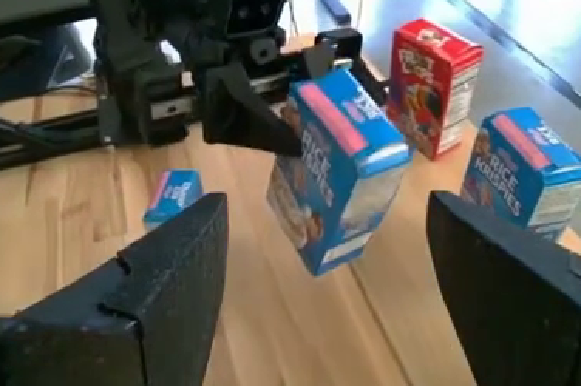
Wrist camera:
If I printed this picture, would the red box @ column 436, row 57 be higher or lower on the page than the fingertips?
higher
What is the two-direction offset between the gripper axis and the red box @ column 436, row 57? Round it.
right: 0.12 m, down: 0.05 m
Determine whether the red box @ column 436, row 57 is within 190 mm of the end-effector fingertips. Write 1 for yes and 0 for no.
0
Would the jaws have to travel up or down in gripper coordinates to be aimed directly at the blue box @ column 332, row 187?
down
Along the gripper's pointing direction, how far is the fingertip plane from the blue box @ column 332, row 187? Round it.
0.16 m
